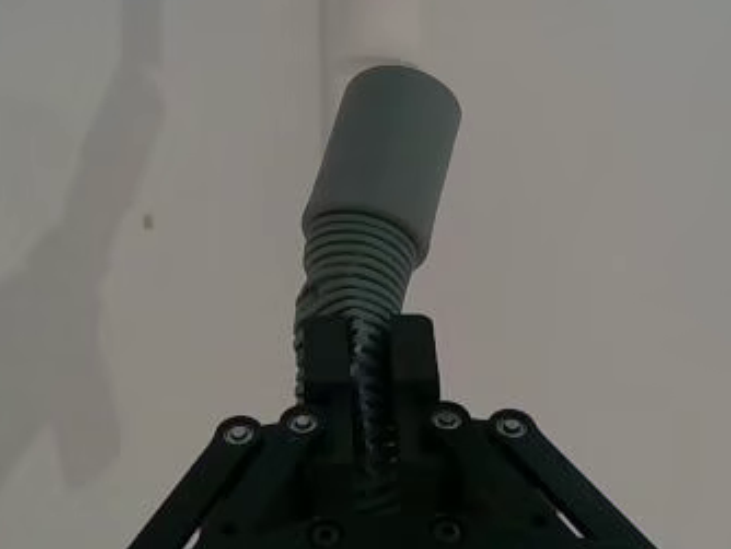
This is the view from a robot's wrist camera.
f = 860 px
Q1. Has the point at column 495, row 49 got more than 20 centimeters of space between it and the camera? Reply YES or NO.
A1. YES

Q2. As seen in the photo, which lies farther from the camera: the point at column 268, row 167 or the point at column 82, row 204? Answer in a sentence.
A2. Of the two, the point at column 268, row 167 and the point at column 82, row 204, the farther is the point at column 268, row 167.

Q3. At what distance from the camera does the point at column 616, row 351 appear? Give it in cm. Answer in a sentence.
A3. Looking through the camera, the point at column 616, row 351 is about 40.1 centimeters away.

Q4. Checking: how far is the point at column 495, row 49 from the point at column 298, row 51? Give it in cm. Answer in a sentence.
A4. The point at column 298, row 51 lies at a distance from the point at column 495, row 49 of about 14.9 centimeters.

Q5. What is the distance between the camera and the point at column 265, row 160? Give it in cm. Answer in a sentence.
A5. The z-distance from the camera to the point at column 265, row 160 is 30.7 centimeters.

